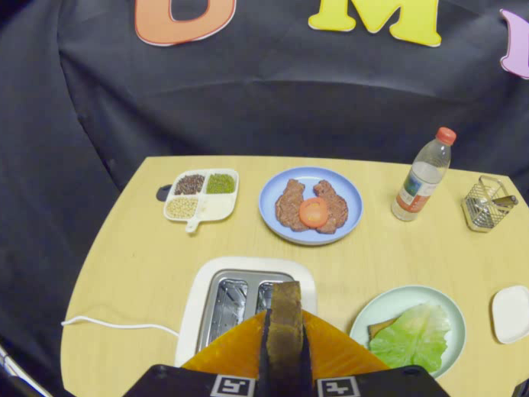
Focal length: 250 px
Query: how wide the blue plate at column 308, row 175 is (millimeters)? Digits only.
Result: 210
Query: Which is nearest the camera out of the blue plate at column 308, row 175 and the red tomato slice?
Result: red tomato slice
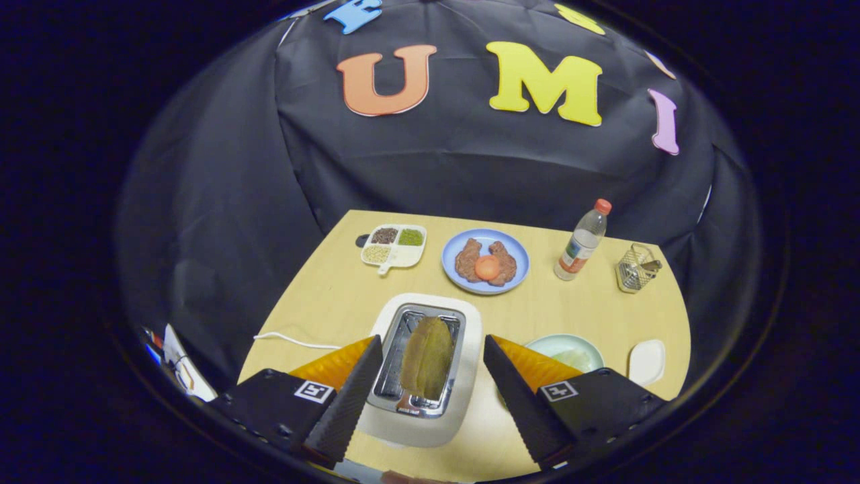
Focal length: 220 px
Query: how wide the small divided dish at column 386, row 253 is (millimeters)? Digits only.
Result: 156
